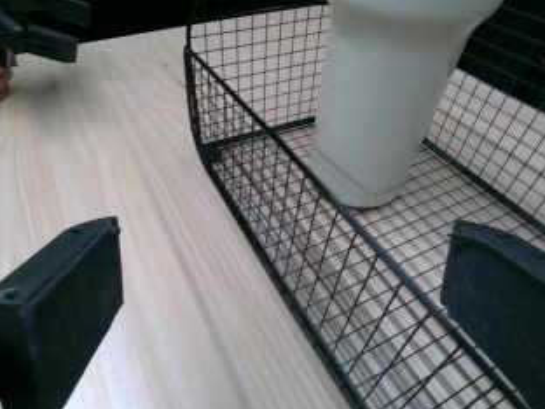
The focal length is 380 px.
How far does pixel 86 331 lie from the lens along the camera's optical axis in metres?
0.074

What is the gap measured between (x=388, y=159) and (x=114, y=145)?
0.800 feet

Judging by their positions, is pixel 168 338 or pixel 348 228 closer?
pixel 168 338

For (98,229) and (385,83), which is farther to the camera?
(385,83)

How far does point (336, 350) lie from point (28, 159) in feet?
0.990

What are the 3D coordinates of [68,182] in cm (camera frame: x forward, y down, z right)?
(30.8, -1.8, -17.2)

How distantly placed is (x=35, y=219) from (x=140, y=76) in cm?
24.2

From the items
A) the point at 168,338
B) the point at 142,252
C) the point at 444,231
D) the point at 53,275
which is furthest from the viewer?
the point at 444,231

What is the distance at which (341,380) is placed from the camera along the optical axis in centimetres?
20.7

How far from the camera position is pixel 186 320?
9.04 inches

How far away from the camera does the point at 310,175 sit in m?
0.173

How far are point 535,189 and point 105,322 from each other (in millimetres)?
372

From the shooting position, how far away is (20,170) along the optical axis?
313mm

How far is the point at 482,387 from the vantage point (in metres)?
0.216

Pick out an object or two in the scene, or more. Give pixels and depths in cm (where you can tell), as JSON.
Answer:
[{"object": "basket wall", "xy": [259, 198]}, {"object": "tumbler", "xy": [388, 93], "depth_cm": 23.0}]

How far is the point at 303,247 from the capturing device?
27.7cm

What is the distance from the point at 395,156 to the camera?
0.266m

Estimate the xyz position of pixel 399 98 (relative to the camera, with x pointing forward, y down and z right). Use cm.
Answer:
(23.2, -6.3, 7.5)
